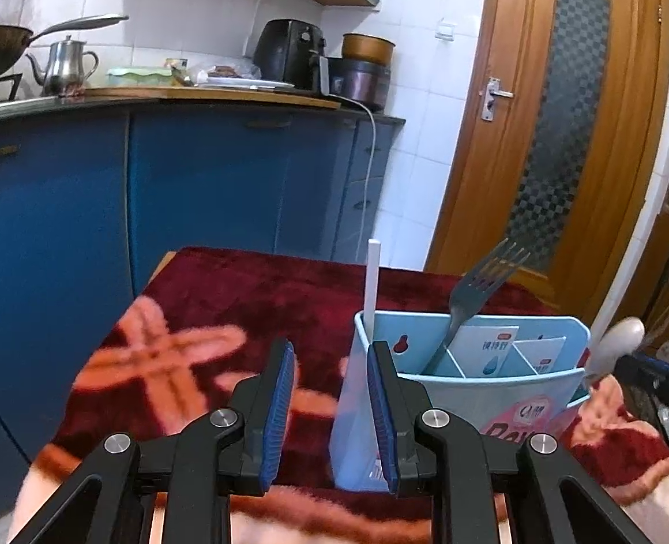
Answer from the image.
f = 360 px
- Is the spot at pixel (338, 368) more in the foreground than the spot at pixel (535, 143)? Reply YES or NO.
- YES
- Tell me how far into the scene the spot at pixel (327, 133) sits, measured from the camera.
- 103.7 cm
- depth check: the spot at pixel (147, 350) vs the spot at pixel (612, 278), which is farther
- the spot at pixel (612, 278)
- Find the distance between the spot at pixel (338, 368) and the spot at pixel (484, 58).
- 138.0 cm
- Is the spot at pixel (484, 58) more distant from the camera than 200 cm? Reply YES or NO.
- NO
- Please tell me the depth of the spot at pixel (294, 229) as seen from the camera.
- 109.0 cm
